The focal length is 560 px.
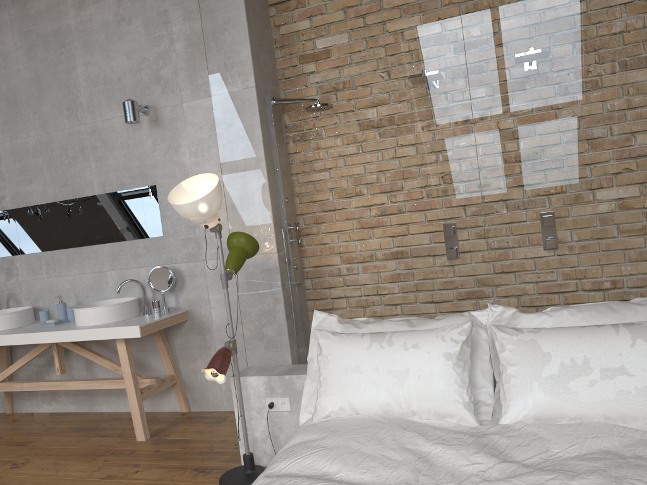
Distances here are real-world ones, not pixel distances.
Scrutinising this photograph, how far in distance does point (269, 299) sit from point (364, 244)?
0.64m

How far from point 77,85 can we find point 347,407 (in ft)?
10.9

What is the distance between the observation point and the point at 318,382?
2.64 metres

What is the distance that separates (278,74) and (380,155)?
723 millimetres

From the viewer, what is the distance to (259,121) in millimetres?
3104

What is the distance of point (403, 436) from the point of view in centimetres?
211

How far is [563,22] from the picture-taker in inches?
101

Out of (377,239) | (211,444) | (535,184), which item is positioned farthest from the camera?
(211,444)

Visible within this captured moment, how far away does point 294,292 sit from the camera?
3.11 metres

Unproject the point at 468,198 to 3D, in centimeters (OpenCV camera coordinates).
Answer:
(72, -22, 277)

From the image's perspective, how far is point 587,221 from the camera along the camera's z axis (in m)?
2.61

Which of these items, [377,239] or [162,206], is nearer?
[377,239]

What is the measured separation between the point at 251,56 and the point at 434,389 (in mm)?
2007

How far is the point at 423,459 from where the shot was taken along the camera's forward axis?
197 centimetres

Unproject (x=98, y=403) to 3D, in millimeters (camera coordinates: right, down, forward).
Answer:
(-1774, 1270, 4425)

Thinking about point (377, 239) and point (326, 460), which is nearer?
point (326, 460)

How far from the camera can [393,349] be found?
2390 mm

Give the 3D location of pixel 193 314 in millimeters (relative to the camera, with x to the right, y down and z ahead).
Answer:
(-945, 527, 4078)

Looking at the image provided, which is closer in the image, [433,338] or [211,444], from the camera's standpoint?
[433,338]

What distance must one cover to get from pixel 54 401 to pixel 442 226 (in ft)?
11.8

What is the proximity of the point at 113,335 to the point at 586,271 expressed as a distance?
2813 mm

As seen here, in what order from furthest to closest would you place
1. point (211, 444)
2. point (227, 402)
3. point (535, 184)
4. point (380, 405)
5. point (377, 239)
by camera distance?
point (227, 402) → point (211, 444) → point (377, 239) → point (535, 184) → point (380, 405)

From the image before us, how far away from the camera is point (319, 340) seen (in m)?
2.57
